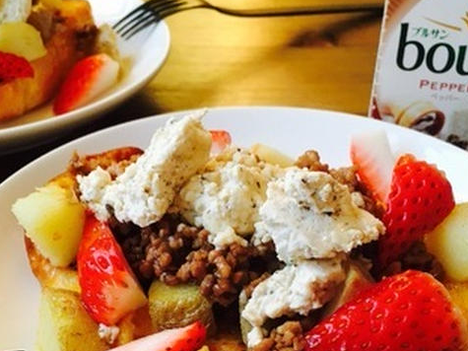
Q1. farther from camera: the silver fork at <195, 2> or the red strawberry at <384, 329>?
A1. the silver fork

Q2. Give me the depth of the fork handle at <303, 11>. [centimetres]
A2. 75.8 cm

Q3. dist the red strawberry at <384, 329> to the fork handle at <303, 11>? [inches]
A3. 15.9 in

